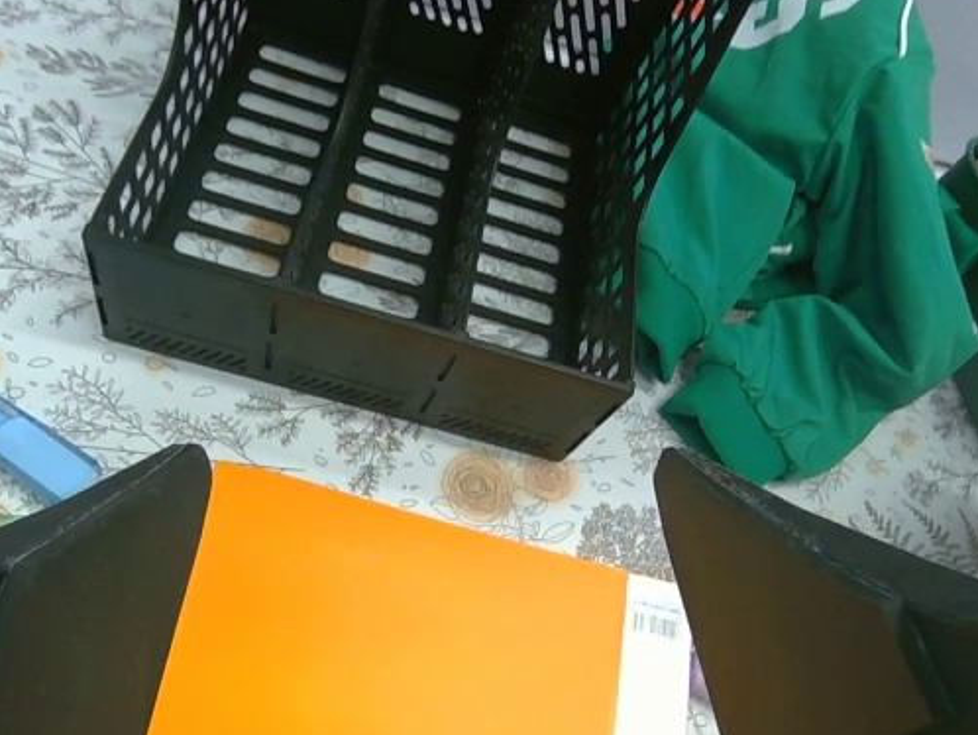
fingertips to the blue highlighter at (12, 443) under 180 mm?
no

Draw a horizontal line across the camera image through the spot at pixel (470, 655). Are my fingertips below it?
no

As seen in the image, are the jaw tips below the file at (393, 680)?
no

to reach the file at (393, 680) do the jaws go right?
no

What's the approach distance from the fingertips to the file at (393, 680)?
0.033 m

